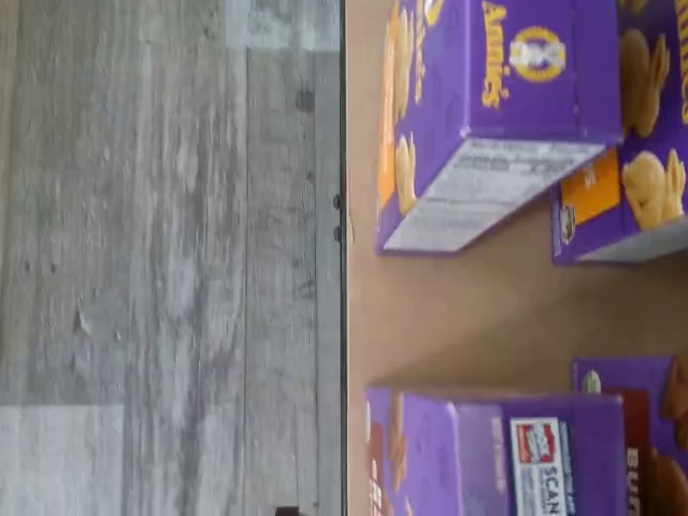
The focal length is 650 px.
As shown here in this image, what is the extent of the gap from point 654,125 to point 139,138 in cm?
32.1

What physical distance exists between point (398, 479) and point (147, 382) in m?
0.23

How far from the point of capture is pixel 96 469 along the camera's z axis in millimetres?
408

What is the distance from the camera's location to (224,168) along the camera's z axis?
446mm

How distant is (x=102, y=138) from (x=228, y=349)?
16.7 cm

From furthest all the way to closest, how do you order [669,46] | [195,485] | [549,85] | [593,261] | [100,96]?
[100,96], [195,485], [593,261], [669,46], [549,85]

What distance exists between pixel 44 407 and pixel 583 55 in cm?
37.4

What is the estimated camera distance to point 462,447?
167 millimetres

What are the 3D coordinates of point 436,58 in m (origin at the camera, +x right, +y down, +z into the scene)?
(0.028, -0.071, 0.219)

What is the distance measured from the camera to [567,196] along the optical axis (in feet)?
1.19

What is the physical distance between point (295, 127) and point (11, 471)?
28.7 cm

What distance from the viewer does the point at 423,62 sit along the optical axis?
24.1 cm

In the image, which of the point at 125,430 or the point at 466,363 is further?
the point at 125,430

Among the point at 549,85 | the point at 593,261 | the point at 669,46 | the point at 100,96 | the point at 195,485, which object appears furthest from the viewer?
the point at 100,96

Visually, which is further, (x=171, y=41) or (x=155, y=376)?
(x=171, y=41)

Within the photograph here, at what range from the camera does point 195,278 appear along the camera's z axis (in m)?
0.43

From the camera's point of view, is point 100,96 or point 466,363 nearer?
point 466,363

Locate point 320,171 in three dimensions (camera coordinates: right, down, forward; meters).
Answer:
(-0.023, -0.069, 0.453)

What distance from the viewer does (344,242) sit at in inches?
15.07

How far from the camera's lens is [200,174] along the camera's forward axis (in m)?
0.44

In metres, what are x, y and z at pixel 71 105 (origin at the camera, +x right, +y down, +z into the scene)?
(-0.191, -0.111, 0.443)

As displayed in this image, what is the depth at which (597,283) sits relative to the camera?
1.261 ft

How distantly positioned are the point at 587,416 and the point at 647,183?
0.15m
